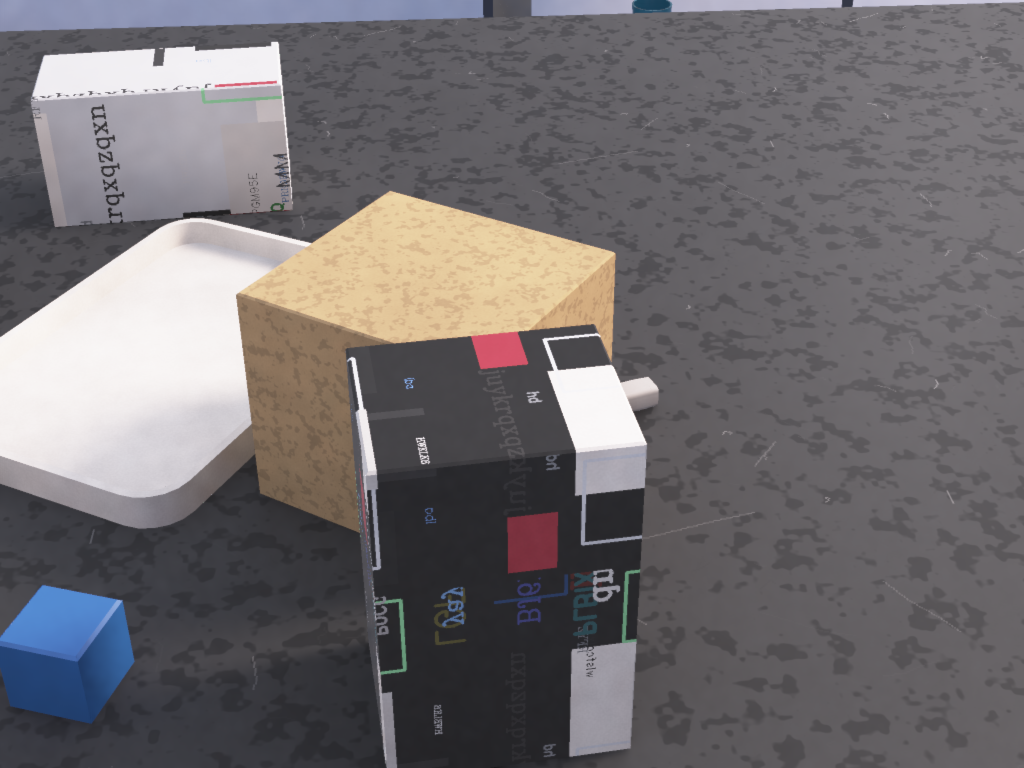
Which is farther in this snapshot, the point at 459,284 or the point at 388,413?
the point at 459,284

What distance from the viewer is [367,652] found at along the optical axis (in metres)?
0.516

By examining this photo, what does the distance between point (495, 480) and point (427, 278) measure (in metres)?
0.154

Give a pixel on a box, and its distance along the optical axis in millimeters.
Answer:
(498, 545), 422 millimeters

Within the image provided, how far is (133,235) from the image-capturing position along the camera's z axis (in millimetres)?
771

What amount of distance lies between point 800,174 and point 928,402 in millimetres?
224

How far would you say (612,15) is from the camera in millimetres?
1038

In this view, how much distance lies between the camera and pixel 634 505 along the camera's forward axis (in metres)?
0.423

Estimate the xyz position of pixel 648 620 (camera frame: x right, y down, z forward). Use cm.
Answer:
(4.8, 8.3, 52.8)

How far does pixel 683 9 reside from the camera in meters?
3.154

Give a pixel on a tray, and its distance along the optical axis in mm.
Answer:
(137, 378), 654 mm

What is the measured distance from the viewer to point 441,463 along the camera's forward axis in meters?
0.404

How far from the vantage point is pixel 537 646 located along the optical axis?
0.446m

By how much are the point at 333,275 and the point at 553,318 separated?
83mm

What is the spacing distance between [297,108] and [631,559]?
0.545 metres

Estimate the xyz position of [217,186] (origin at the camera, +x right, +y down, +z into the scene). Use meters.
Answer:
(-0.153, -0.102, 0.779)

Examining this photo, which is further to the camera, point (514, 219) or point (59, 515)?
point (514, 219)

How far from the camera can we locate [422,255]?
56.2cm

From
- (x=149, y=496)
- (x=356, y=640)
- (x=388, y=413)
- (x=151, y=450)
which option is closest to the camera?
(x=388, y=413)
